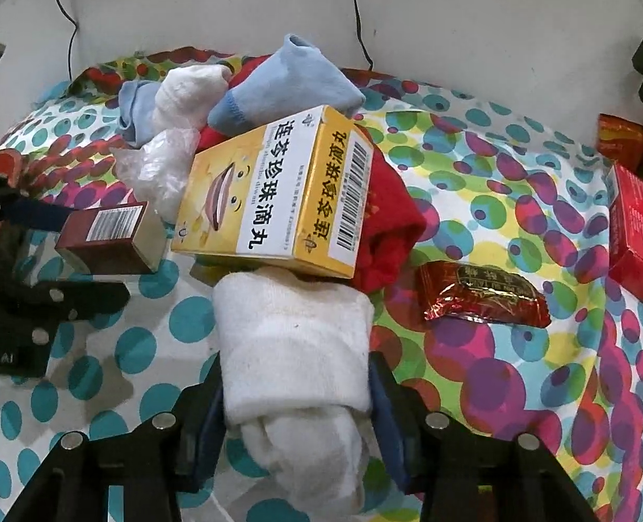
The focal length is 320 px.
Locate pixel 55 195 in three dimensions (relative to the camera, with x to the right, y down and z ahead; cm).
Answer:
(-23.0, -6.1, 20.6)

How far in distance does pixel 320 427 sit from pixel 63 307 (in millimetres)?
115

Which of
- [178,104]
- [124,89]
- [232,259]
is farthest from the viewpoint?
[124,89]

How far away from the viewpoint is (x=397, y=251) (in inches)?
5.45

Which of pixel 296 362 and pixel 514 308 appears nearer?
pixel 296 362

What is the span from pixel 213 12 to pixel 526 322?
1.192ft

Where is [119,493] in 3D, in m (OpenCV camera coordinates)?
(-0.088, 0.103, 0.094)

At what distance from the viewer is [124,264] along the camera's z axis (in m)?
0.151

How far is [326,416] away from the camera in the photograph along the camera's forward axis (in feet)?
0.262

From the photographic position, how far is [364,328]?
10.7 cm

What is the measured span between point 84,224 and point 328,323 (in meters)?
0.147

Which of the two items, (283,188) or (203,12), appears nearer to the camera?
(283,188)

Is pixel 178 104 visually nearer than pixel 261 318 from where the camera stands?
No

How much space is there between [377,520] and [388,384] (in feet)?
0.206

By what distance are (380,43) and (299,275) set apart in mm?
254

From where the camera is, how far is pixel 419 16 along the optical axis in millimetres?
209

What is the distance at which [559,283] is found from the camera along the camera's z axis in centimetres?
14.9

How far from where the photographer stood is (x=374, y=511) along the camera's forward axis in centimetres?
9.5

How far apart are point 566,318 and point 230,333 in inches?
6.57

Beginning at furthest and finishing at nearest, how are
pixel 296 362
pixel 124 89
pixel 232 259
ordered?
pixel 124 89 → pixel 232 259 → pixel 296 362

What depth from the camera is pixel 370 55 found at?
255 mm

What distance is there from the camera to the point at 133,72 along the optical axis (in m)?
0.301

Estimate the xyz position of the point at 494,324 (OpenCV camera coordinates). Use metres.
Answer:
(0.085, 0.030, 0.139)
